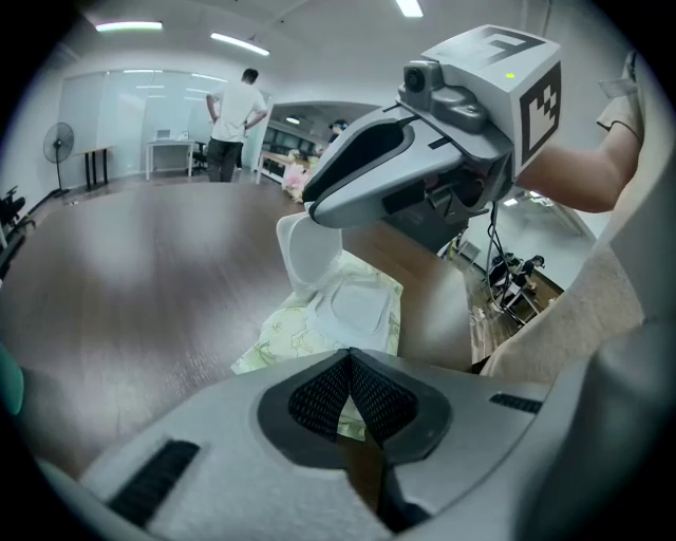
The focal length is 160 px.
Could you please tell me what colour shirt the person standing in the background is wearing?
The person standing in the background is wearing a white shirt.

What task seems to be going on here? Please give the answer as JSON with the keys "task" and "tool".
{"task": "handling a white lidded container on a table", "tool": "grippers"}

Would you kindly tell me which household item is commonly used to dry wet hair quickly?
A hair dryer.

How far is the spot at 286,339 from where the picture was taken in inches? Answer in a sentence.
That's 3.8 in.

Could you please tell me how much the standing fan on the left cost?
I'm sorry, but the fan's price can't be determined from the photo.

